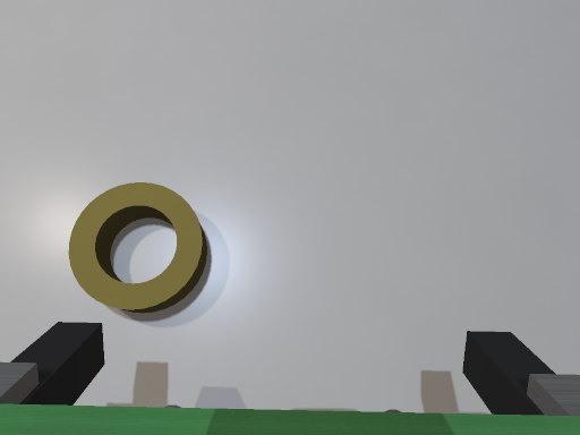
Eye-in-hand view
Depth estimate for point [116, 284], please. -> roughly 17.4cm
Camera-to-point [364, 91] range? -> roughly 22.7cm
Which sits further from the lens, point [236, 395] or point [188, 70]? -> point [188, 70]
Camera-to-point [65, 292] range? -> roughly 19.0cm
